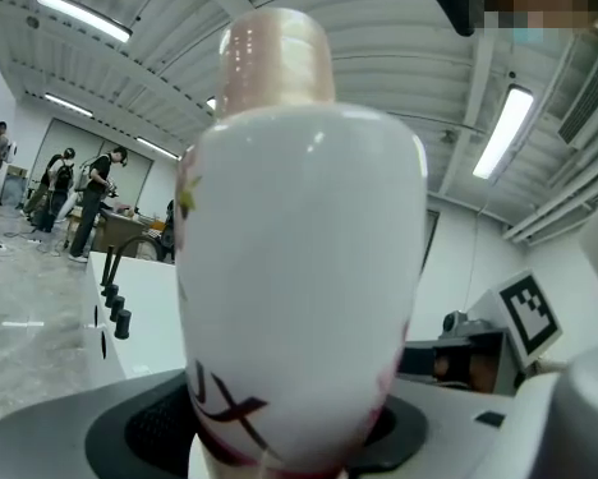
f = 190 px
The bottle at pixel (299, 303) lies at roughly 0.053m from the camera.
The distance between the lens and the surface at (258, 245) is 0.054m.
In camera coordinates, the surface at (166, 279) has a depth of 1.328m.
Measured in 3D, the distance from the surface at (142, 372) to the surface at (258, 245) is 0.588m.
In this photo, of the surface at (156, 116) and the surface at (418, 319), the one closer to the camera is the surface at (418, 319).
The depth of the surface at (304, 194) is 0.056m.
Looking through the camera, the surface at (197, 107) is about 2.923m away.
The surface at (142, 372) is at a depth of 0.325m.
